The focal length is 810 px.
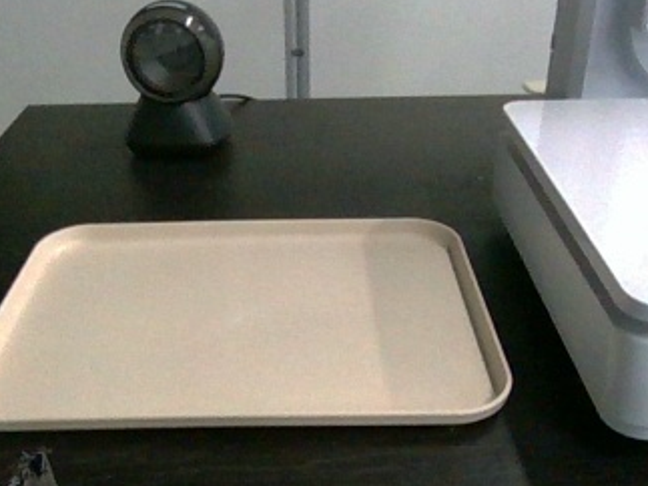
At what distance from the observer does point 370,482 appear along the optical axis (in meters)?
0.39

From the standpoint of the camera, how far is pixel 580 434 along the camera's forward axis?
408 mm

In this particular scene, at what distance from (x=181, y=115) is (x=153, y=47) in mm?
65

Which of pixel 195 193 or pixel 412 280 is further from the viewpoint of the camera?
pixel 195 193

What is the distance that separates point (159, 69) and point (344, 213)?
0.759ft

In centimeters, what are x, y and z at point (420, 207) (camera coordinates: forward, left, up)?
(64.5, -7.6, 2.8)

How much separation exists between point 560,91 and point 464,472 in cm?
42.8

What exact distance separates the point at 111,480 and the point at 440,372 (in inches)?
7.34

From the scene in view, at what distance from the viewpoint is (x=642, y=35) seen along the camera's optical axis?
0.65 m

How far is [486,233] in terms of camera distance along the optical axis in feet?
1.98

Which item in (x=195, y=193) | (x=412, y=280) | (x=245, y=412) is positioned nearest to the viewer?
(x=245, y=412)

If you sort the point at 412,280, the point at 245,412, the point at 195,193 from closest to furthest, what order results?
the point at 245,412 < the point at 412,280 < the point at 195,193

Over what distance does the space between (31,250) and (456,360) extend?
1.078ft

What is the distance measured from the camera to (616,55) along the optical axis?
2.173ft

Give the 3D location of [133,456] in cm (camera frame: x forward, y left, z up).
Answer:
(40.2, 9.7, -10.8)

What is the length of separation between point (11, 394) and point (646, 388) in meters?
0.33

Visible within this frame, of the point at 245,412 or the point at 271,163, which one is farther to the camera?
the point at 271,163

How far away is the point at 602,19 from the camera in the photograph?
0.65m

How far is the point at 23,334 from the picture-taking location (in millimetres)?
491

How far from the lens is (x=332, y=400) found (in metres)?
0.43

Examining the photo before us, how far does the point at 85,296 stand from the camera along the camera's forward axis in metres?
0.53

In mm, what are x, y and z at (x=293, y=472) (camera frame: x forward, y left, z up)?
(392, 15, -113)
